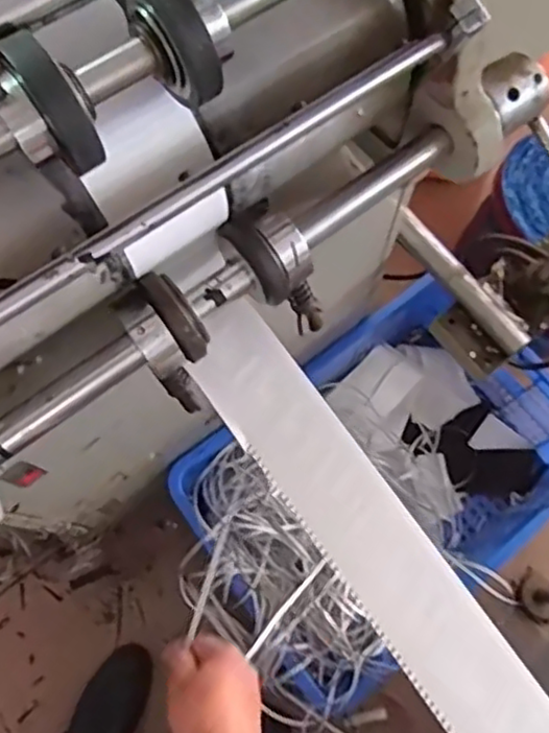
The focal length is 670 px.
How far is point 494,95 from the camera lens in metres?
0.455

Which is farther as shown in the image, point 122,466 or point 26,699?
point 26,699

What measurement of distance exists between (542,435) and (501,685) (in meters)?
0.827

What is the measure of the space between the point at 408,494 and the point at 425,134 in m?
0.833

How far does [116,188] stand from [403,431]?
972mm

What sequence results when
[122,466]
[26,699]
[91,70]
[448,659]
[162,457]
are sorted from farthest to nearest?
[26,699]
[162,457]
[122,466]
[448,659]
[91,70]

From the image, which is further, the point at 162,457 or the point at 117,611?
the point at 117,611

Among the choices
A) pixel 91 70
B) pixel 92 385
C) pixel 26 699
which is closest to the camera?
pixel 91 70

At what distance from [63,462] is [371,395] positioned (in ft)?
2.061

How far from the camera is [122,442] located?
791 mm

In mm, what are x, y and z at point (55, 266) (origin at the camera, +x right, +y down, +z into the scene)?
(-107, -50, 329)

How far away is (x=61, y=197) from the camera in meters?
0.351

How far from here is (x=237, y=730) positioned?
1.802ft

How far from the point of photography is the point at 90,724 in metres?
1.100

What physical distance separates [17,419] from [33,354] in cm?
16.8

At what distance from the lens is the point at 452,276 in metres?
0.883

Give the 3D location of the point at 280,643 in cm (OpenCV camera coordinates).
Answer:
(1.0, 37.9, 98.8)

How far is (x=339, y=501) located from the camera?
0.508 meters

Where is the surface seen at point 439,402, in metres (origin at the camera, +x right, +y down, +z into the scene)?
(0.311, 0.063, 1.267)

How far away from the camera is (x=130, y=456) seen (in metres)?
0.869

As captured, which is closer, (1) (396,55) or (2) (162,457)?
(1) (396,55)

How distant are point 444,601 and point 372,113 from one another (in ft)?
1.118

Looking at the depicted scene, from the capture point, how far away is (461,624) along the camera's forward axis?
485 mm
